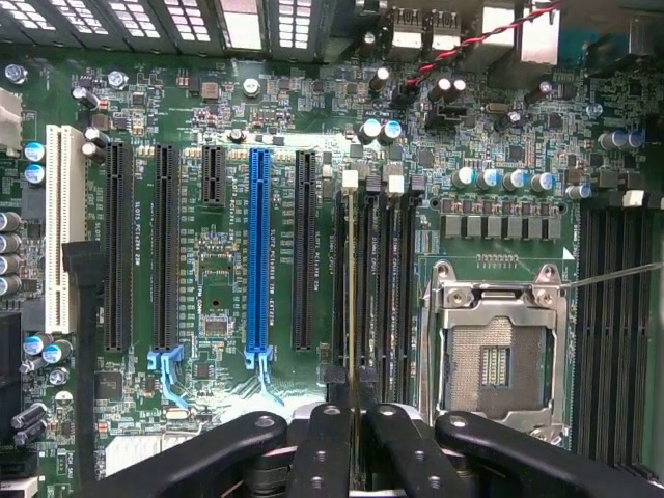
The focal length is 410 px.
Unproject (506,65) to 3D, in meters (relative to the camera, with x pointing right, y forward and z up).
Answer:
(0.079, 0.182, 0.085)

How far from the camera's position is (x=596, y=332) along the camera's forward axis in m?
0.207

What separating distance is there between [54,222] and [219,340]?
8.5 centimetres

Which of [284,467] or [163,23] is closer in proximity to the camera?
[284,467]

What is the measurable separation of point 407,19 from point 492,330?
150 mm

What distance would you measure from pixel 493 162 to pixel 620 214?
7.2cm

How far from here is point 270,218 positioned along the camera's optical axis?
19.0 cm

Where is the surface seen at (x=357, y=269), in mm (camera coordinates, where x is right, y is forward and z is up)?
(12, 190, -7)

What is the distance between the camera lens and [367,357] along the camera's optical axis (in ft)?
0.632

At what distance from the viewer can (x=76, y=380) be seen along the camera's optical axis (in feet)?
0.574

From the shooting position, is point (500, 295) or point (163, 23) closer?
point (163, 23)

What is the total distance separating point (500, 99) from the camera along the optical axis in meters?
0.201

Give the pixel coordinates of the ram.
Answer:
(353, 302)

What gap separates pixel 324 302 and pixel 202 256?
0.197ft

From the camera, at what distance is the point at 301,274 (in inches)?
7.39

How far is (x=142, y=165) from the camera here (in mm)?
183

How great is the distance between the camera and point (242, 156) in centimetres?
18.7

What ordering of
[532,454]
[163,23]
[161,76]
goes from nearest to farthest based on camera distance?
[532,454] → [163,23] → [161,76]
